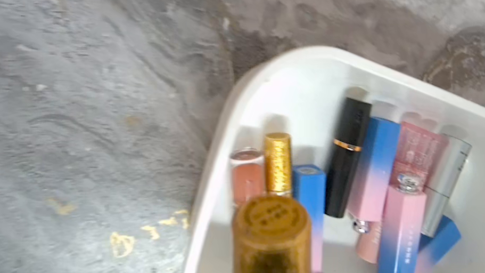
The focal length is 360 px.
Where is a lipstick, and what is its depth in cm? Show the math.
Position in the image: (353, 122)
Edge pixels: (330, 216), (358, 100)
Span in pixels = sqrt((358 - 330)^2 + (216 - 100)^2) = 119 px
True span ≈ 8.0 cm
Distance from the camera = focal length * true span / span in pixels = 360 * 8.0 / 119 = 24.2 cm
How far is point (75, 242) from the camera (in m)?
0.21
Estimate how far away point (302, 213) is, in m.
0.08
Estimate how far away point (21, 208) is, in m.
0.20
